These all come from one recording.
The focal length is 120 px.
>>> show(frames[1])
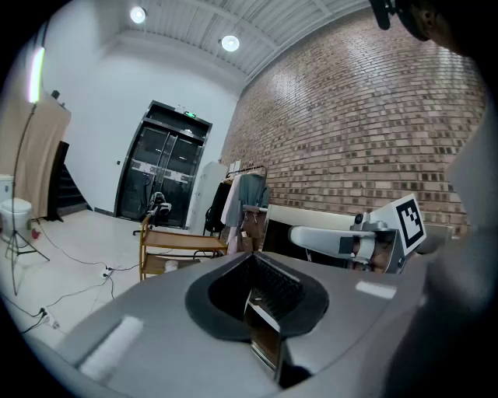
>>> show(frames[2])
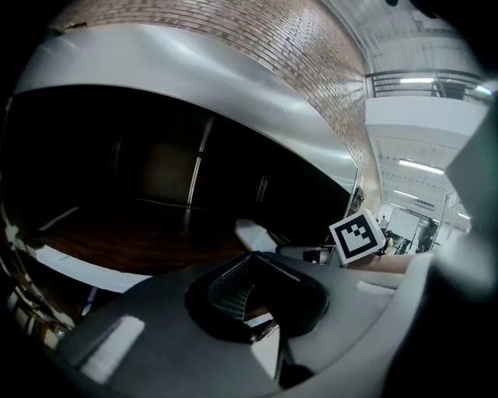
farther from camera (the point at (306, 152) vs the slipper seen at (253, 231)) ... the slipper seen at (253, 231)
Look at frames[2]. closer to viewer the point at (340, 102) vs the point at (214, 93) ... the point at (214, 93)
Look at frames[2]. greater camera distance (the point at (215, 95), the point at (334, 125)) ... the point at (334, 125)
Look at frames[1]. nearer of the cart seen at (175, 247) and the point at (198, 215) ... the cart seen at (175, 247)
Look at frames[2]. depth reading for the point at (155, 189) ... 1.4 ft
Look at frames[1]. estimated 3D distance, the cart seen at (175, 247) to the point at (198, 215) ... 5.8 ft
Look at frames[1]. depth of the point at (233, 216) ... 3.5 ft
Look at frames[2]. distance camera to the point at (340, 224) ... 0.5 ft
